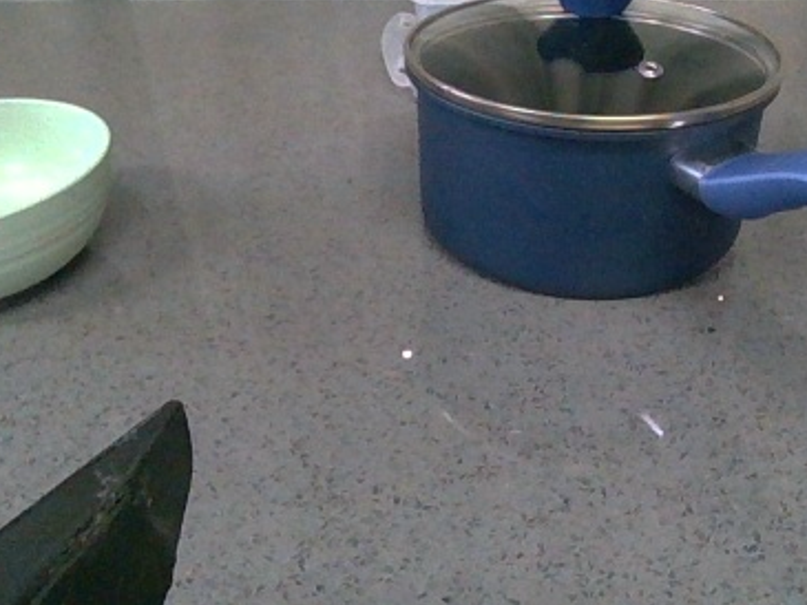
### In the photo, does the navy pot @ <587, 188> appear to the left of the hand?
no

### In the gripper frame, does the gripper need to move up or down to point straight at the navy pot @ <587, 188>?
down

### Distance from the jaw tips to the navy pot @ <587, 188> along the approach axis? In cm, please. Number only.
23.6

